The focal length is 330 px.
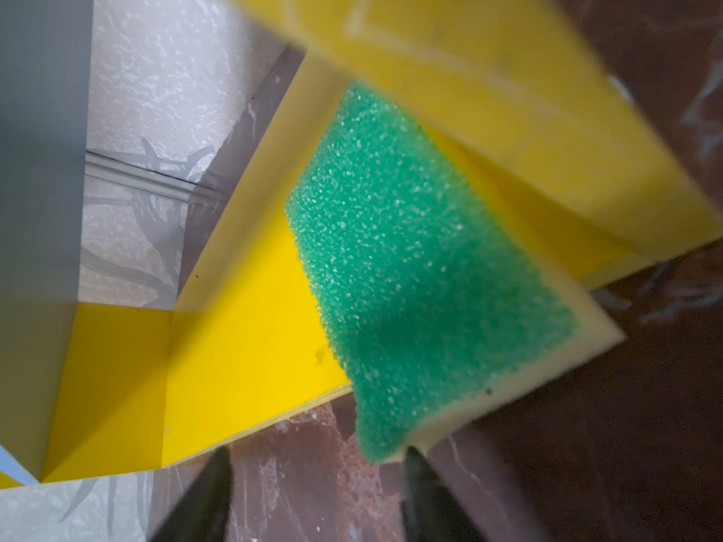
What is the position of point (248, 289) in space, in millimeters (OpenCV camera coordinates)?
(-87, 14, 243)

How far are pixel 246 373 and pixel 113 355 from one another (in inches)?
11.81

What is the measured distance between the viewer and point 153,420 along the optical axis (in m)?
0.40

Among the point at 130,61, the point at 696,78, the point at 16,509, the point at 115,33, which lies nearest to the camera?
the point at 696,78

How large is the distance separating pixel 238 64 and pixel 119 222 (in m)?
0.36

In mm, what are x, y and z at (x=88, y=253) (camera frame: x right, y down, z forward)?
(-453, -28, 491)

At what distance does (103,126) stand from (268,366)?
1.533 ft

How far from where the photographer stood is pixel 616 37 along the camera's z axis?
3.90 inches

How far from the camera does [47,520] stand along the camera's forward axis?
0.42m

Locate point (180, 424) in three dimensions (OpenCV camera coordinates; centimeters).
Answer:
(-20.0, 15.9, 34.0)

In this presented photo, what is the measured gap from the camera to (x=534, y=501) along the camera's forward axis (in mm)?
96

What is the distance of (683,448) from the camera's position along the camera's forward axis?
79 mm

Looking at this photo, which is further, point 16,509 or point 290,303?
point 16,509

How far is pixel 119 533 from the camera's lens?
1.545 ft

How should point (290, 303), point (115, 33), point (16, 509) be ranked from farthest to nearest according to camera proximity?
point (16, 509)
point (115, 33)
point (290, 303)

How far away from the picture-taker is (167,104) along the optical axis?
0.40m

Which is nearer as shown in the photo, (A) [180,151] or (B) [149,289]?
(A) [180,151]

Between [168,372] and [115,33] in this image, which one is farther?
[168,372]

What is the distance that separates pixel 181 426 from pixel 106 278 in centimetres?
32.1

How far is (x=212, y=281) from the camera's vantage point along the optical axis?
0.32m

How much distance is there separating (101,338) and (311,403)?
38.9cm

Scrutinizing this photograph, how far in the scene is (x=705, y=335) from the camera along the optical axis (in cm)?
7.9
